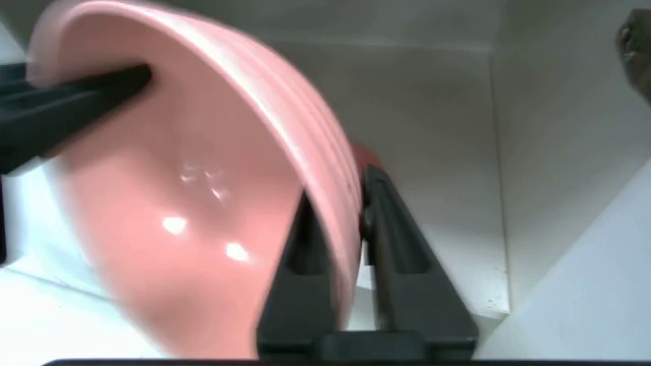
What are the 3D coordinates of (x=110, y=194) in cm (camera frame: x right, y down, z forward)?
(-10.5, 0.7, 16.3)

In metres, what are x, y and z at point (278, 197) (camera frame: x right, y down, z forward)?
(-0.021, 0.008, 0.157)

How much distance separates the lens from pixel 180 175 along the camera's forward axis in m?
0.17

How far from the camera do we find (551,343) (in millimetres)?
236

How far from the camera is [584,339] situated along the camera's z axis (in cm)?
20.1

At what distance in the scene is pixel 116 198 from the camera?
16.4cm

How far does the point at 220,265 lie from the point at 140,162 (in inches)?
2.57

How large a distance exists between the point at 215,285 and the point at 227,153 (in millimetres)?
66

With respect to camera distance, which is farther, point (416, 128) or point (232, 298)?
point (416, 128)

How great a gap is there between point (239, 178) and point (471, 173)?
12.24 inches

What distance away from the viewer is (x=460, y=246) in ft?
1.08

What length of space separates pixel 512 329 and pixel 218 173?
267 mm

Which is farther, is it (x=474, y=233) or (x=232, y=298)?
(x=474, y=233)

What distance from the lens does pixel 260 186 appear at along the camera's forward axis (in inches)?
6.30

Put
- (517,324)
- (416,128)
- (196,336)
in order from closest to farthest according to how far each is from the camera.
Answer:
(196,336), (517,324), (416,128)

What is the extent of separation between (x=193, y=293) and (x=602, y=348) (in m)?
0.23

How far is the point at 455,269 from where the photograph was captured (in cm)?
31.3

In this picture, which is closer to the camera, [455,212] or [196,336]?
[196,336]

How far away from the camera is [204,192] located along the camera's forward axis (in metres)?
0.17

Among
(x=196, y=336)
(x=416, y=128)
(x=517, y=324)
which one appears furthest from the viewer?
(x=416, y=128)

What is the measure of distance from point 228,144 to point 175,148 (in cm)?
2.9

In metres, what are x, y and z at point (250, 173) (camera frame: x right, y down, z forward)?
(-0.035, -0.004, 0.160)

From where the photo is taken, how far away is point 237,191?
16.6cm
